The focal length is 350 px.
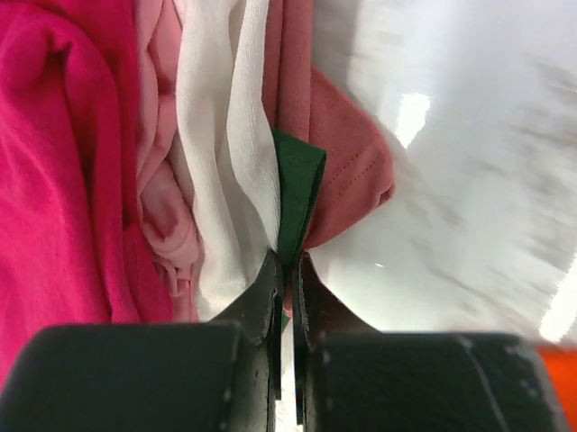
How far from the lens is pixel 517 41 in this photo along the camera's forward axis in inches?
3.76

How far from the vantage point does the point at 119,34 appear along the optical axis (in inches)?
4.96

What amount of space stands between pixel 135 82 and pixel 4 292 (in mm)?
113

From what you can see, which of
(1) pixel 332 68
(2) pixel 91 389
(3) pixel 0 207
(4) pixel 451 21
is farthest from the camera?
(3) pixel 0 207

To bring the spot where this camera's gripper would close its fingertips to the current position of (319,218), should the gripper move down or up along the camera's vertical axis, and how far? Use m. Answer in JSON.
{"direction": "up", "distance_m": 0.018}

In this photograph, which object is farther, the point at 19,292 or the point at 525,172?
the point at 19,292

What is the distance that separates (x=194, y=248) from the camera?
0.153 meters

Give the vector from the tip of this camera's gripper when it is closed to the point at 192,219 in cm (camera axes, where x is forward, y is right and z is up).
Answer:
(0.2, -4.1, 1.8)

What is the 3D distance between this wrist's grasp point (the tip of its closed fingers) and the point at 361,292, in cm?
3.5

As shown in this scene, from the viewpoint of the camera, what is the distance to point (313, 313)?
84 mm

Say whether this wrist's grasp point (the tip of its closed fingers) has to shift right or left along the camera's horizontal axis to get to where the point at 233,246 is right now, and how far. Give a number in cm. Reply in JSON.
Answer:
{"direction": "left", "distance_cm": 2.2}

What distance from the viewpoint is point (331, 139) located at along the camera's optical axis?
12.7cm

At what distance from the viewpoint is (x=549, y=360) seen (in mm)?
123

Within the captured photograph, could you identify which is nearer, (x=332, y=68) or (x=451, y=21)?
(x=451, y=21)

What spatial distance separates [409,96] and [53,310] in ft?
0.522

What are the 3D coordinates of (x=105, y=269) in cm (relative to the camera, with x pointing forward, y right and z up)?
(13.1, -7.0, -1.9)

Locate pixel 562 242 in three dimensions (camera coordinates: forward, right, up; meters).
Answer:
(0.108, 0.083, -0.008)

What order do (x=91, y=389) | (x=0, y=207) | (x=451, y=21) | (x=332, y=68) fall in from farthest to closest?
(x=0, y=207) → (x=332, y=68) → (x=451, y=21) → (x=91, y=389)

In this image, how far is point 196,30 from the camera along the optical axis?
0.116 m

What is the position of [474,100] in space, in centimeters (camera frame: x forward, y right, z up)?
(10.6, 5.5, 3.5)

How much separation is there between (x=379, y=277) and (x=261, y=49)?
0.098 m

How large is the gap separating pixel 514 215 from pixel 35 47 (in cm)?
16.7

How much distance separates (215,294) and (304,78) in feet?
0.307

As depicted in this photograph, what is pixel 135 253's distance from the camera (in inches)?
5.55

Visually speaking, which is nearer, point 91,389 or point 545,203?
point 91,389

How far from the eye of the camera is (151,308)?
0.148m

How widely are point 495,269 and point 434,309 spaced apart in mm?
29
